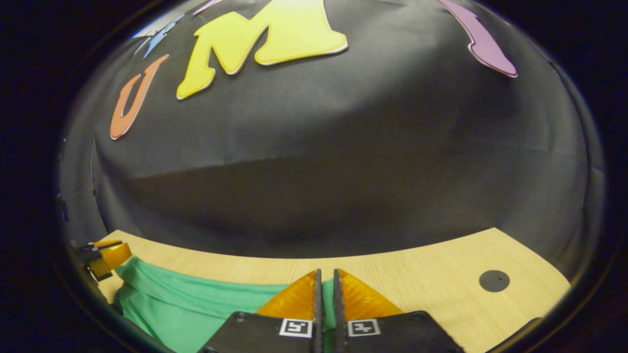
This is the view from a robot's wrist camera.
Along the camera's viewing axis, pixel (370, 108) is 219mm out.
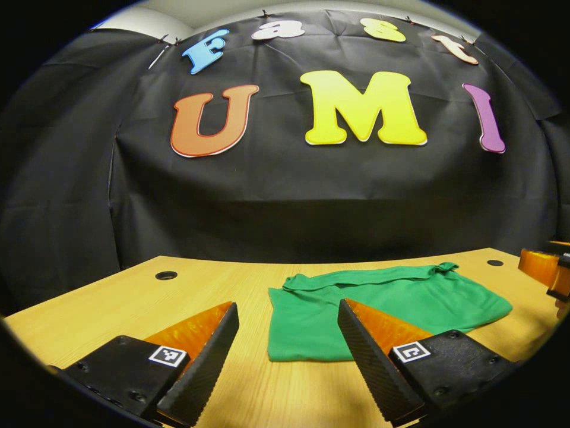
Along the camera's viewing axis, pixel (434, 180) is 398mm out.
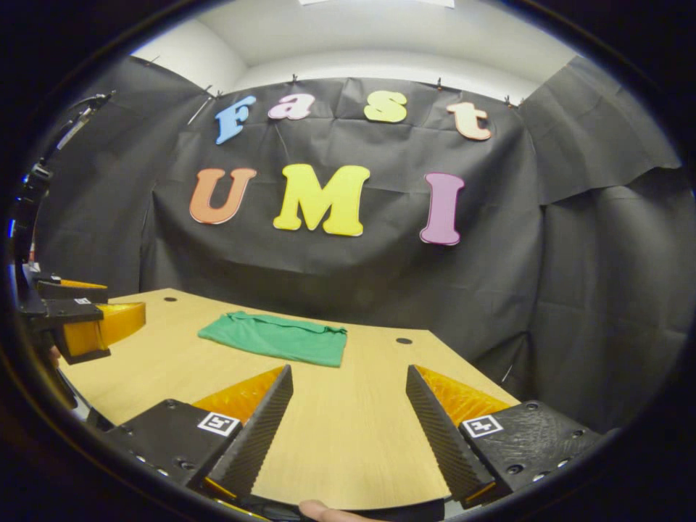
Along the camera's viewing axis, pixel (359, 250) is 847mm out.
